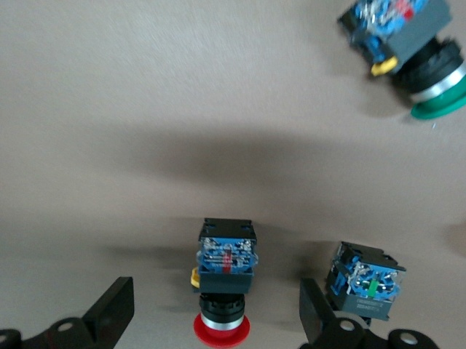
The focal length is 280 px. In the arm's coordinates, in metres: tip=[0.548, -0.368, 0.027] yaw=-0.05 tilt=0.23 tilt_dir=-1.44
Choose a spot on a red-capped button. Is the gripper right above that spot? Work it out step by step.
Red-capped button: pixel (224, 276)
Spot straight below the gripper: (217, 274)
Error right in the image ~ 0.004 m
Error up in the image ~ -0.003 m
Image right, in the arm's axes = (cos(yaw), sin(yaw)) = (cos(-0.05), sin(-0.05)) = (0.999, -0.050)
Image up, in the arm's axes = (-sin(yaw), cos(yaw)) = (0.050, 0.999)
Move = error right * image right + error up * image up = 0.004 * (0.999, -0.050) + (-0.003) * (0.050, 0.999) = (0.004, -0.003) m
Goal = tip + move = (0.548, -0.368) + (0.004, -0.003) = (0.552, -0.371) m
Distance to move = sqrt(0.004**2 + (-0.003)**2) = 0.005 m
Lined up (within 0.02 m)? 0.005 < 0.02, so yes
